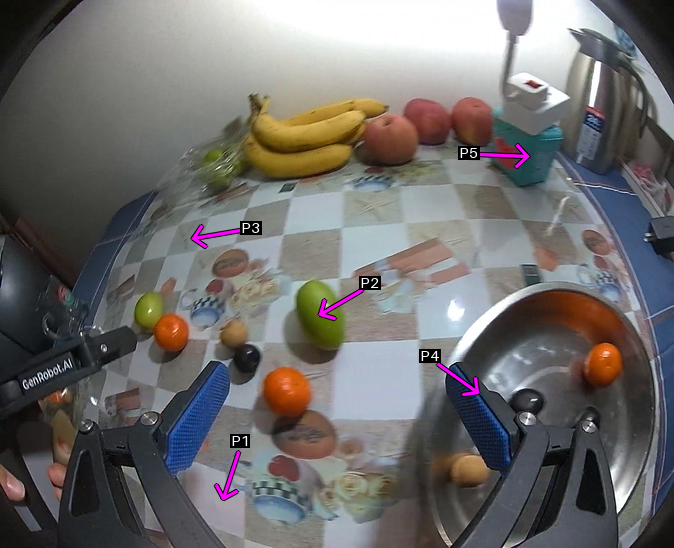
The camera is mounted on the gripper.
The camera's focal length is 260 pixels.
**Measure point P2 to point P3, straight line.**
approx. 25.8 cm

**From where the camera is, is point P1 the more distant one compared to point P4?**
yes

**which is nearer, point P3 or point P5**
point P5

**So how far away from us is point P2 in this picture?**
approx. 18.9 cm

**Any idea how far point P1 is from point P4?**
approx. 21.5 cm

